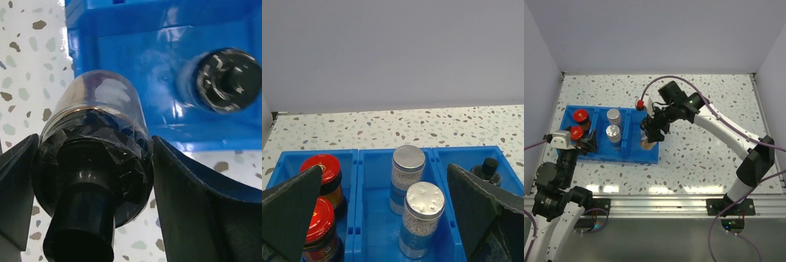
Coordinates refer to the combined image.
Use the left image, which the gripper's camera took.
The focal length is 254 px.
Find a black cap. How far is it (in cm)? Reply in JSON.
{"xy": [226, 80], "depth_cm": 19.8}
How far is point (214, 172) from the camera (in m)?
0.090
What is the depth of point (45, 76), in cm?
36.3
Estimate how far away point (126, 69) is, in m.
0.340
